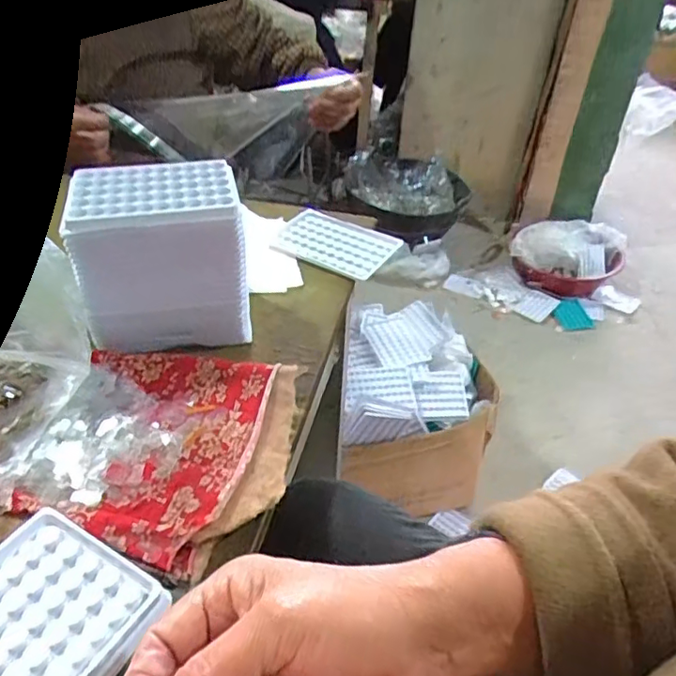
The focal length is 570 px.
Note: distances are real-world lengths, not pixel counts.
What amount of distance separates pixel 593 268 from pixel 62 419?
1712mm

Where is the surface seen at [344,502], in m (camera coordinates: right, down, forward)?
(0.005, 0.127, 0.438)

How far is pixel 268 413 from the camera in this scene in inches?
16.56

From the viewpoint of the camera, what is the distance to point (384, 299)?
1882 millimetres

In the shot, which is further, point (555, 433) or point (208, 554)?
point (555, 433)

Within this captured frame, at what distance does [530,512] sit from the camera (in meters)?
0.271

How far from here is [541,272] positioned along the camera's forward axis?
69.04 inches

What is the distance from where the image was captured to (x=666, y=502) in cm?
27.7

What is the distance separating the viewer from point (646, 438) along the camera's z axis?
1.415 meters

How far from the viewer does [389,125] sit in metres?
2.317

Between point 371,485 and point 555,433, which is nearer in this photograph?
point 371,485

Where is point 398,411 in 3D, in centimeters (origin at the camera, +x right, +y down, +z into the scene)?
(9.8, 11.9, 92.1)

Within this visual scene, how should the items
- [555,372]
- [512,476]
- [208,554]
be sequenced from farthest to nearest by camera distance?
1. [555,372]
2. [512,476]
3. [208,554]

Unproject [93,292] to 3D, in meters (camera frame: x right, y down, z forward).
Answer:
(-0.188, -0.035, 0.438)

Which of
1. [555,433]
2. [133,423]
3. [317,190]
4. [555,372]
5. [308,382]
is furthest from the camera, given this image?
[317,190]

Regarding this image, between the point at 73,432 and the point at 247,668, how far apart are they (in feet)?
0.801

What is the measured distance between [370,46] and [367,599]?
2036 millimetres

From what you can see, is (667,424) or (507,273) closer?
(667,424)

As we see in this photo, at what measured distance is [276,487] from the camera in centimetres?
37.5

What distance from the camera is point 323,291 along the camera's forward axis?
56.2cm

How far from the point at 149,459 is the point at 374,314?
0.783 meters

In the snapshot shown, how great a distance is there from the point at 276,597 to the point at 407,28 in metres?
1.829
